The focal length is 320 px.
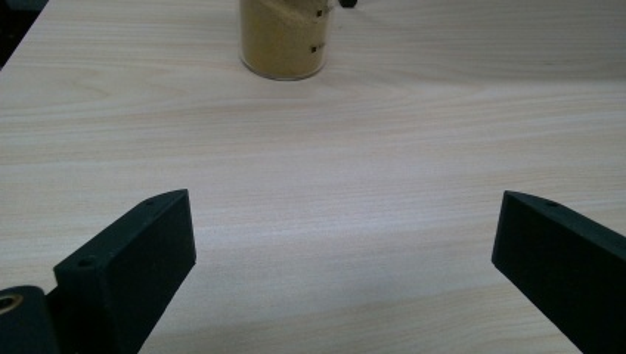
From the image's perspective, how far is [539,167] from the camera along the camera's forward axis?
25.0 cm

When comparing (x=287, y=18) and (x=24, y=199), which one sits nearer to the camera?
(x=24, y=199)

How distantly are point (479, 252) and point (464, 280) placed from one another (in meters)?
0.023

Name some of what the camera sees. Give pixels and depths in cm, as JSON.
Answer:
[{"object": "metal-lidded jar", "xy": [285, 39], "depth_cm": 26.2}]

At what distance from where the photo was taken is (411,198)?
0.713 ft

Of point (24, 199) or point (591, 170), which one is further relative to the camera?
point (591, 170)

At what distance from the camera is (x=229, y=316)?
0.520ft

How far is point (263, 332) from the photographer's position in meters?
0.156

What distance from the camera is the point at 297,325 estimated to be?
159 mm

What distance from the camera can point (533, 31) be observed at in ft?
1.362

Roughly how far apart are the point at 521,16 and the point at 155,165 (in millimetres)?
508

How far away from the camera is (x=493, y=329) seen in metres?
0.168

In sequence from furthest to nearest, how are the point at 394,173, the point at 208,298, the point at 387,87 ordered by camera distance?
1. the point at 387,87
2. the point at 394,173
3. the point at 208,298

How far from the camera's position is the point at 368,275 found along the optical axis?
0.589ft

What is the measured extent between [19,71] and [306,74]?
23.8cm

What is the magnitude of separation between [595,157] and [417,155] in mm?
158

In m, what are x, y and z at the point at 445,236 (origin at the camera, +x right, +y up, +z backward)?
(0.083, -0.037, -0.200)

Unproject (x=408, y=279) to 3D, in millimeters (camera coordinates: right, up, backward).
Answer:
(54, -58, -180)
